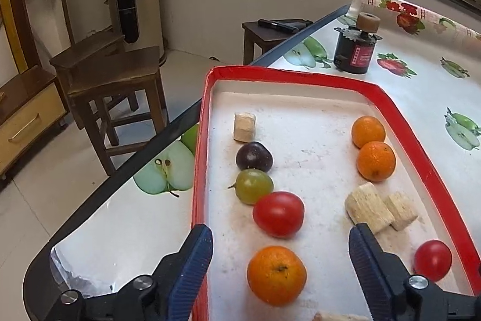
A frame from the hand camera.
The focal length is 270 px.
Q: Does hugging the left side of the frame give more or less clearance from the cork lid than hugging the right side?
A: more
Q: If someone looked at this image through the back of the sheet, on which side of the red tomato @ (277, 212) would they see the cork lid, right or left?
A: left
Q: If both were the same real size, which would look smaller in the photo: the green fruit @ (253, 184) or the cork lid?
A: the cork lid
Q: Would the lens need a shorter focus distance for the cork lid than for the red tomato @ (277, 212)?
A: no
